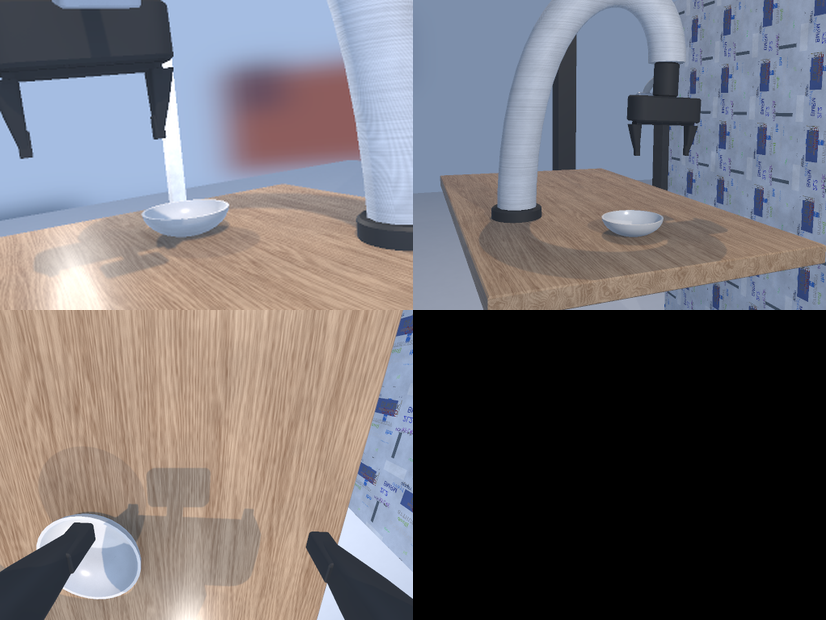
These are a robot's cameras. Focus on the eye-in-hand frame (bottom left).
* **lens-to-bowl near (102, 561) distance:** 258 millimetres
* **depth to the point at (229, 381):** 192 millimetres
* **the point at (90, 485) compared to the point at (259, 374), nearer:** The point at (259, 374)
* **camera depth of the point at (192, 334):** 181 millimetres
* **the point at (32, 357) depth value:** 190 millimetres
* **the point at (92, 438) depth:** 213 millimetres
* **point-to-point distance the point at (90, 485)–the bowl near (102, 561):** 88 millimetres
* **the point at (138, 494) depth from viewpoint:** 232 millimetres
